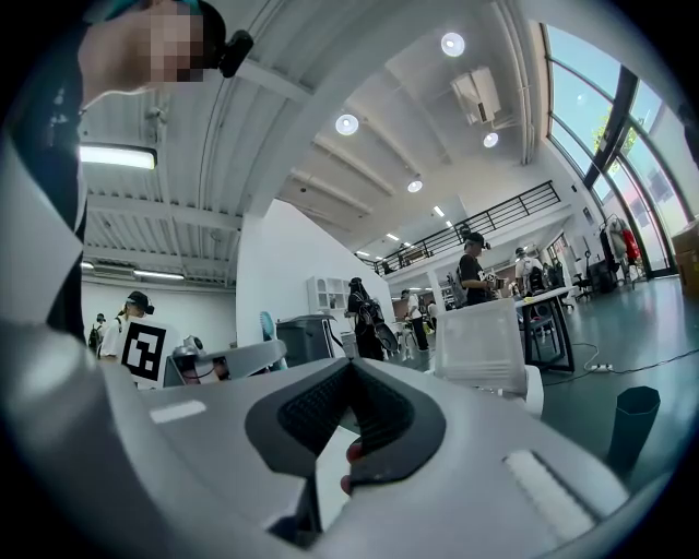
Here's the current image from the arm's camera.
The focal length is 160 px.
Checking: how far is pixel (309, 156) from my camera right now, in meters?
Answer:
4.556 meters.
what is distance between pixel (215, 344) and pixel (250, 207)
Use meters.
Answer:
Around 3.868 meters, point to point.
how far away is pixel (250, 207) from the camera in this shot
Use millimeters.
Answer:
Depth: 1647 millimeters.
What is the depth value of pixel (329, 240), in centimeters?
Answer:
It's about 385.7 centimeters away.
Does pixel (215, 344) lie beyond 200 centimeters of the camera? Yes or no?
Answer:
Yes.
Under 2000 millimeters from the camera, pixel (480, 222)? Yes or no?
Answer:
No.
